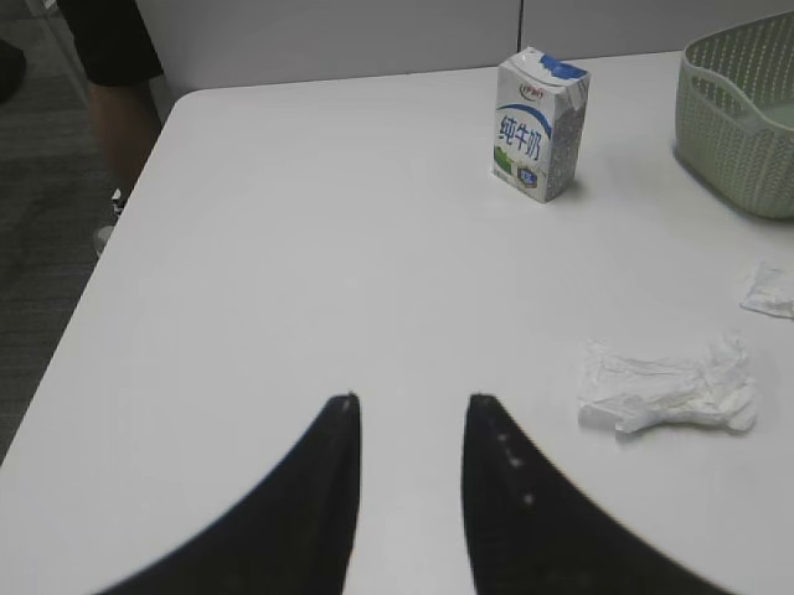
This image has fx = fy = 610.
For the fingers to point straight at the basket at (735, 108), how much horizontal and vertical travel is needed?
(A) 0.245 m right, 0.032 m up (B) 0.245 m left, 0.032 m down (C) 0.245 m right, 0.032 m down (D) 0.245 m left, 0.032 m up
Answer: A
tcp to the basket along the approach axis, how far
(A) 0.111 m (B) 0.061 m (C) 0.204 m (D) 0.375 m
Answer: D
